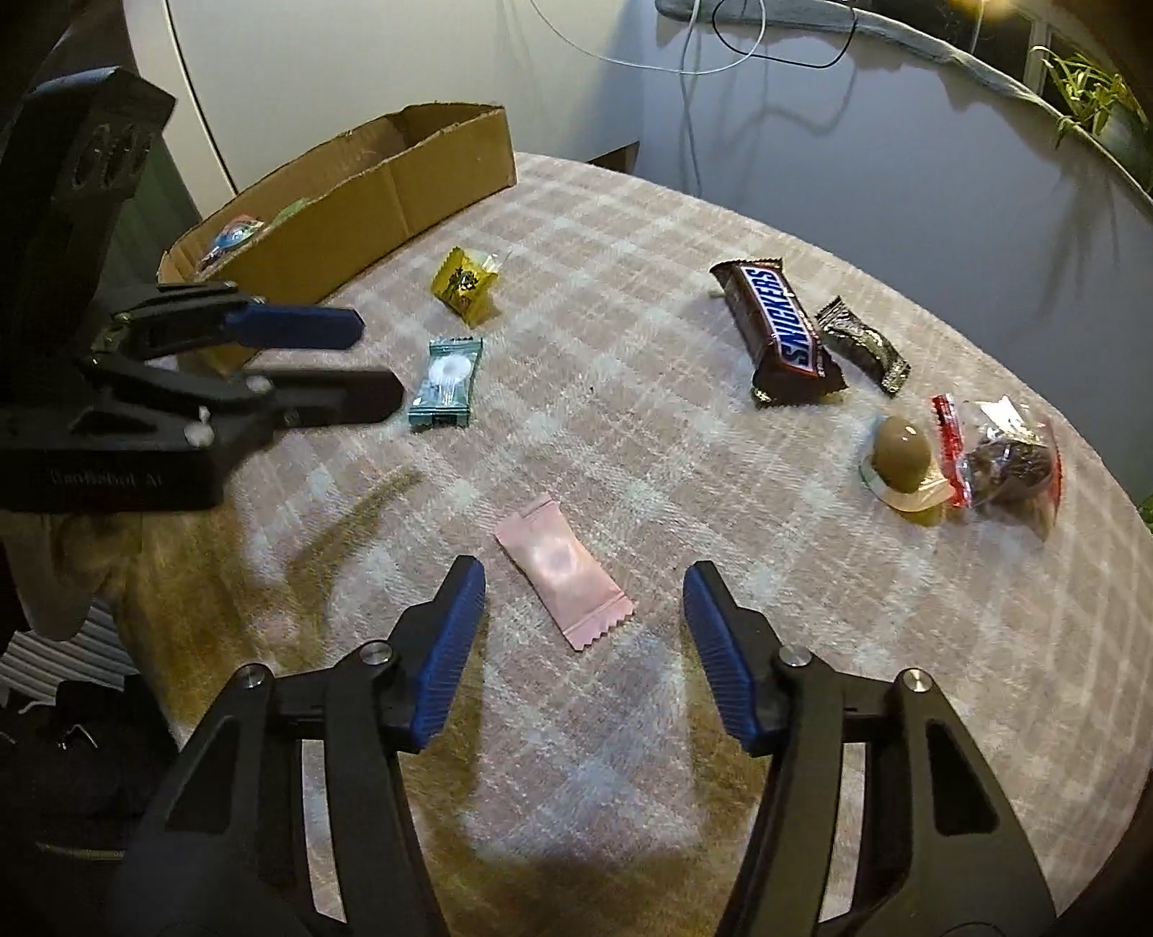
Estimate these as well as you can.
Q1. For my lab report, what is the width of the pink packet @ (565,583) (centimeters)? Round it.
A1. 2 centimeters.

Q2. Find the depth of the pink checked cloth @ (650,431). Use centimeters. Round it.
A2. 16 centimeters.

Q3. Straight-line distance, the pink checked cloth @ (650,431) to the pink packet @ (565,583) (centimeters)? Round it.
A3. 6 centimeters.

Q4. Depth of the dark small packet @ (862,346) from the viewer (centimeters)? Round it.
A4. 17 centimeters.

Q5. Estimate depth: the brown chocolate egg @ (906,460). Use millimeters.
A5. 134 millimeters.

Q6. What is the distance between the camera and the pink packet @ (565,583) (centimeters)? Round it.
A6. 13 centimeters.

